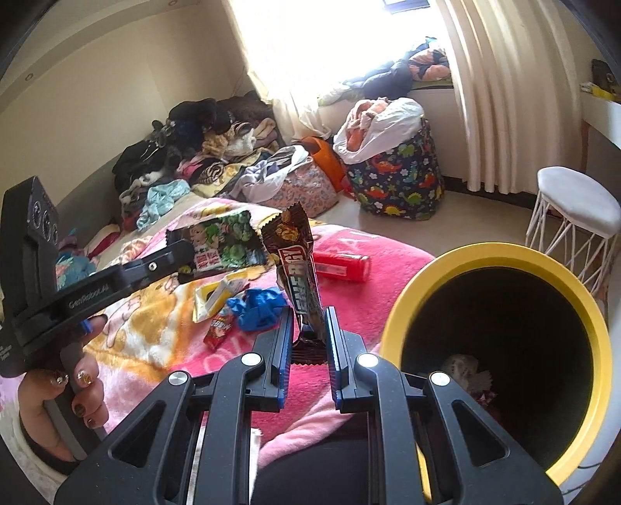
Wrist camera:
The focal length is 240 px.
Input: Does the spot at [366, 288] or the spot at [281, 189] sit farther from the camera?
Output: The spot at [281, 189]
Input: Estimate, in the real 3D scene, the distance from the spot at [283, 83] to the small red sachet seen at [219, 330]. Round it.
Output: Around 173 centimetres
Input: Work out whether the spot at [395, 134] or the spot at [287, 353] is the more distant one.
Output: The spot at [395, 134]
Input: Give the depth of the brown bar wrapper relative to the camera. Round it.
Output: Around 12 centimetres
